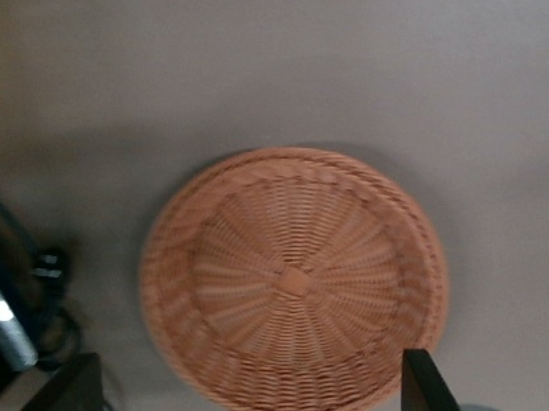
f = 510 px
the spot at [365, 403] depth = 52.4 cm.
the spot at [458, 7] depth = 44.9 cm.
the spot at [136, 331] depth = 58.5 cm.
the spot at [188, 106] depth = 50.3 cm.
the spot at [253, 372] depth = 56.4 cm.
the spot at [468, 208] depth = 50.7 cm.
